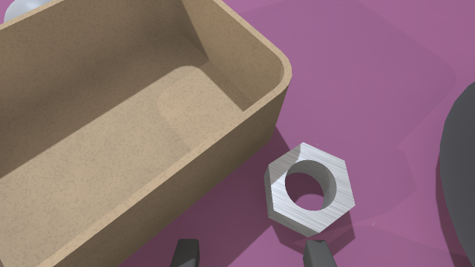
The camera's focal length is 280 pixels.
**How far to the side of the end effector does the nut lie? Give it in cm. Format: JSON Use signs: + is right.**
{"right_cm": 4}

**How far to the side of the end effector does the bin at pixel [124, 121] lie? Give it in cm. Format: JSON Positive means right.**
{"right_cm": -7}

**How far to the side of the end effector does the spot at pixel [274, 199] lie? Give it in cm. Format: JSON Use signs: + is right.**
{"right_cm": 1}

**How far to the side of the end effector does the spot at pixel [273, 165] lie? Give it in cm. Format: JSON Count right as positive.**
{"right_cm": 1}

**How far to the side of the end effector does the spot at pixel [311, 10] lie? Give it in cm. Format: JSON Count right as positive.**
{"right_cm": 5}

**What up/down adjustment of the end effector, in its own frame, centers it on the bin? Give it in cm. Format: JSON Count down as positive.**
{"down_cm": -4}

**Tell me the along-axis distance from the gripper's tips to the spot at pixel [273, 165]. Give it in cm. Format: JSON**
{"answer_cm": 2}

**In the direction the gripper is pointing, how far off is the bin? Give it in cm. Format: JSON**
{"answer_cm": 6}

